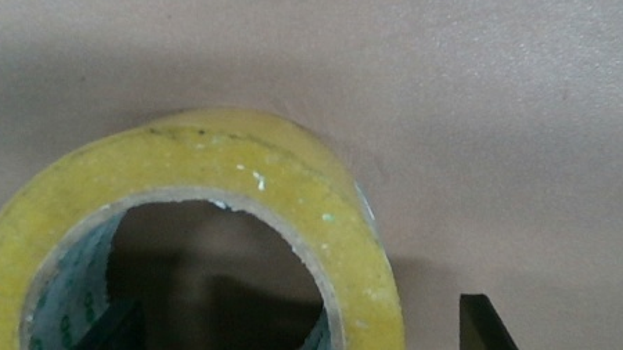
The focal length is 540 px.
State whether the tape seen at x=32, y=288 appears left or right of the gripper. left
